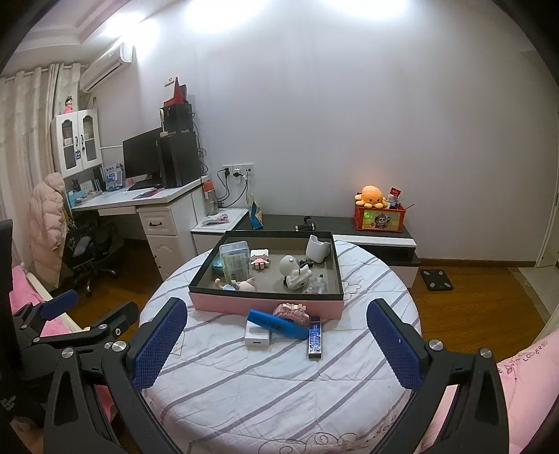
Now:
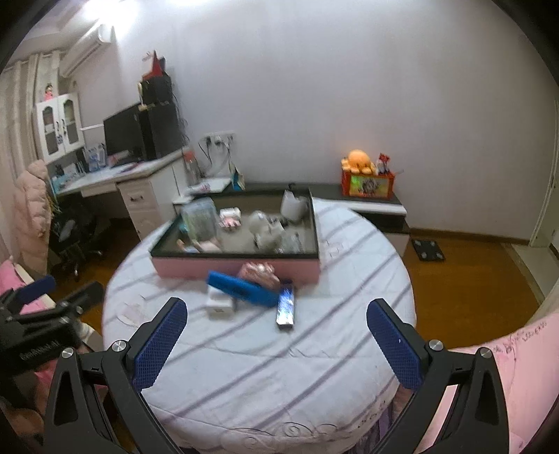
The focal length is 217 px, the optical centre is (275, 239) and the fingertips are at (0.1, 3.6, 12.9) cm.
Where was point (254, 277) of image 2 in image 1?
[288, 314]
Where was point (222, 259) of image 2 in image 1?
[257, 297]
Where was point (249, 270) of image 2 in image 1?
[285, 308]
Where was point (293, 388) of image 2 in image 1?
[323, 405]
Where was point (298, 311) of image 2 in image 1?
[325, 343]
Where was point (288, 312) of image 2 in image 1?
[317, 344]
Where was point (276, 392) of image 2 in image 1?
[309, 409]
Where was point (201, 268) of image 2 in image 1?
[237, 304]
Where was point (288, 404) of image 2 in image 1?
[319, 418]
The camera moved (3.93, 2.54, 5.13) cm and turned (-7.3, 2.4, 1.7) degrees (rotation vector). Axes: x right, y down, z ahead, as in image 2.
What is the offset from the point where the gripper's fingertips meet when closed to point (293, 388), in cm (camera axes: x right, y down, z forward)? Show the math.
In image 1: (323, 405)
Lens distortion: too large to triangulate
Depth ≈ 19.3 cm
Right of the camera ≈ 1.9 cm
Down from the camera ≈ 16.2 cm
From the fingertips = (right, down, depth) − fingertips = (1.9, 16.2, 19.3) − (0.1, 3.6, 12.9) = (1.8, 12.6, 6.4) cm
If I closed now, would that point be between the fingertips? no
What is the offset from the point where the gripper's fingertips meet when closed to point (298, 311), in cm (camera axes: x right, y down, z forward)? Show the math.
In image 1: (325, 343)
Lens distortion: too large to triangulate
Depth ≈ 28.3 cm
Right of the camera ≈ 3.1 cm
Down from the camera ≈ 9.8 cm
From the fingertips = (right, down, depth) − fingertips = (3.1, 9.8, 28.3) − (0.1, 3.6, 12.9) = (3.0, 6.2, 15.4) cm
If I closed now, would that point be between the fingertips? no
